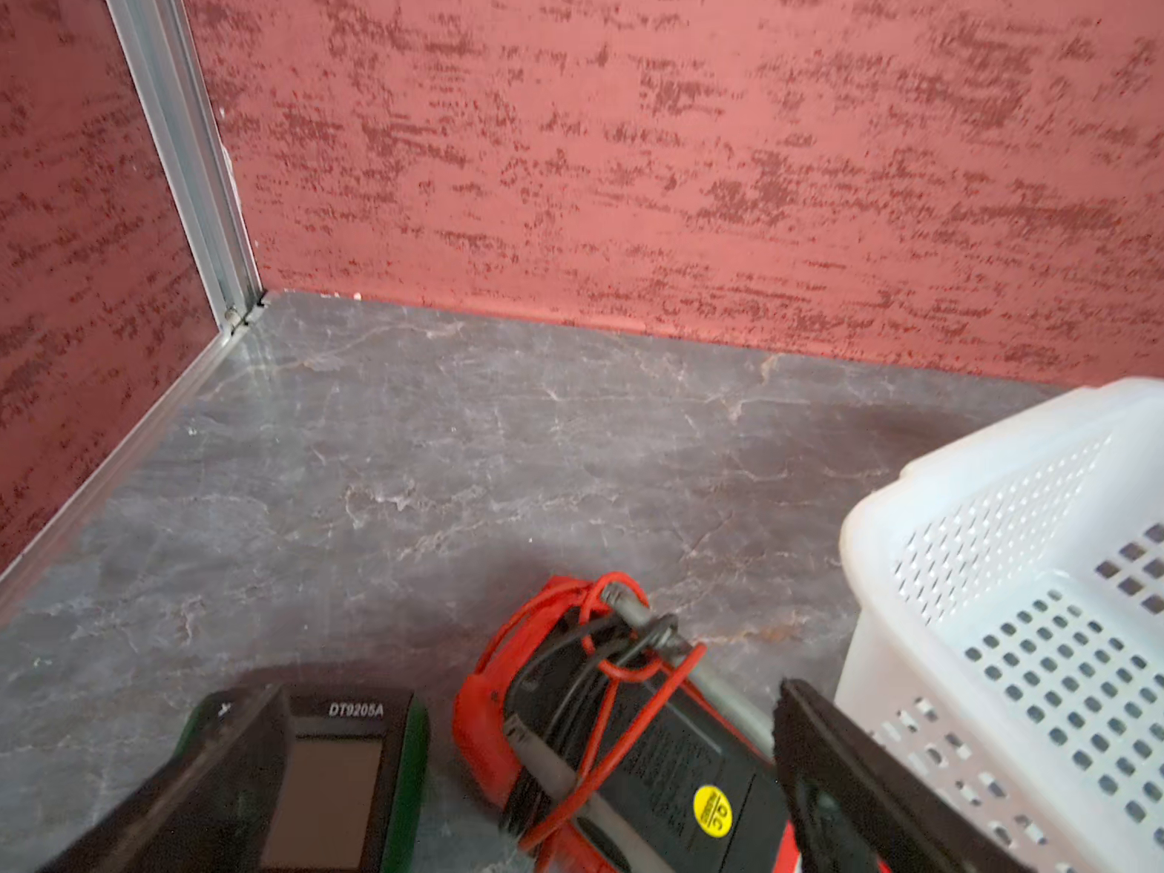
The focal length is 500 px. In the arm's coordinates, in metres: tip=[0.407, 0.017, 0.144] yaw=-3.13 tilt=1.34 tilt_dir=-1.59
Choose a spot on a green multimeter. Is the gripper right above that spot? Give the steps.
Green multimeter: at (329, 768)
Spot straight below the gripper: (500, 836)
Error right in the image ≈ -0.059 m
Error up in the image ≈ 0.021 m
Image right, in the arm's axes = (cos(yaw), sin(yaw)) = (cos(-3.13), sin(-3.13)) = (-1.000, -0.012)
Image up, in the arm's axes = (-sin(yaw), cos(yaw)) = (0.012, -1.000)
Move = error right · image right + error up · image up = -0.059 · (-1.000, -0.012) + 0.021 · (0.012, -1.000) = (0.059, -0.020) m
Target = tip + move = (0.407, 0.017) + (0.059, -0.020) = (0.466, -0.003) m
Distance to move = √(0.059² + (-0.020)²) = 0.062 m
Lined up (within 0.02 m)? 0.062 ≥ 0.02, so no
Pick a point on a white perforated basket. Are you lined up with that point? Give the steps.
White perforated basket: at (1053, 598)
Spot straight below the gripper: (500, 836)
Error right in the image ≈ 0.310 m
Error up in the image ≈ 0.113 m
Image right, in the arm's axes = (cos(yaw), sin(yaw)) = (cos(-3.13), sin(-3.13)) = (-1.000, -0.012)
Image up, in the arm's axes = (-sin(yaw), cos(yaw)) = (0.012, -1.000)
Move = error right · image right + error up · image up = 0.310 · (-1.000, -0.012) + 0.113 · (0.012, -1.000) = (-0.309, -0.117) m
Target = tip + move = (0.407, 0.017) + (-0.309, -0.117) = (0.098, -0.100) m
Distance to move = √((-0.309)² + (-0.117)²) = 0.330 m
Lined up (within 0.02 m)? 0.330 ≥ 0.02, so no
